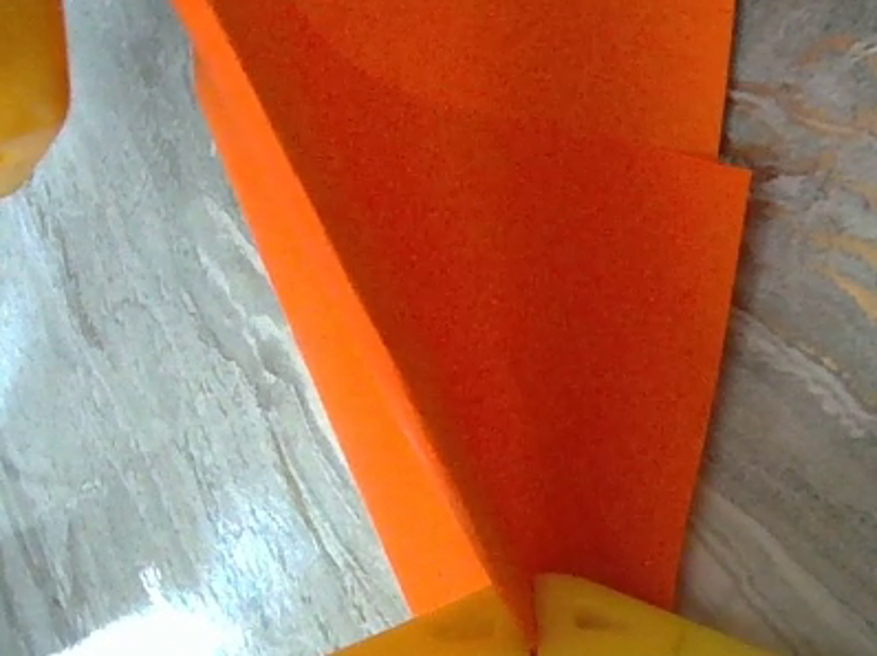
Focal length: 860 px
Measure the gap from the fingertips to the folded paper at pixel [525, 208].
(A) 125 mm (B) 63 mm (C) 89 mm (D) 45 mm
D
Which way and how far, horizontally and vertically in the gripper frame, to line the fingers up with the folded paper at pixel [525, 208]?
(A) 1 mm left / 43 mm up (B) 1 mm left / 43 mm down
A
